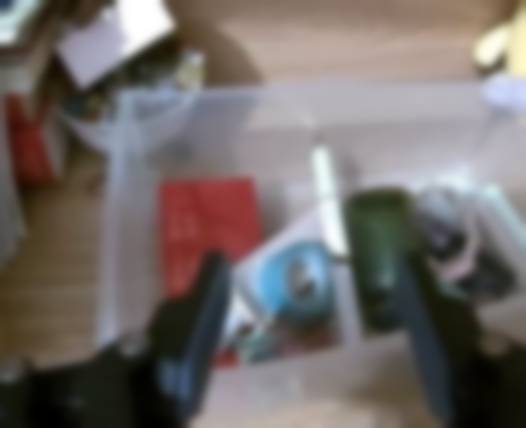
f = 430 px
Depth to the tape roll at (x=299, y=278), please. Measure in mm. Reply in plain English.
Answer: I'd estimate 212 millimetres.
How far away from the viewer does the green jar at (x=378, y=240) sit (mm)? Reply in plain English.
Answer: Close to 211 millimetres.
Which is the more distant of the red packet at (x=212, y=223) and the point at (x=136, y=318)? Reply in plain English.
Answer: The red packet at (x=212, y=223) is deeper.
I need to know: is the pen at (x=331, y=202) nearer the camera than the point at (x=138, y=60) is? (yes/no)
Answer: Yes.
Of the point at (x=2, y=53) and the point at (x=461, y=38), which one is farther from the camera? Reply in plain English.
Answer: The point at (x=461, y=38), it's more distant.
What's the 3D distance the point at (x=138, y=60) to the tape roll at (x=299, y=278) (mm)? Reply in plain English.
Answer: approx 179 millimetres
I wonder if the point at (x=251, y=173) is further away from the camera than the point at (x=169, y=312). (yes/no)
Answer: Yes.
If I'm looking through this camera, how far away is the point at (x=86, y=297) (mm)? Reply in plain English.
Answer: I'd say 227 millimetres.
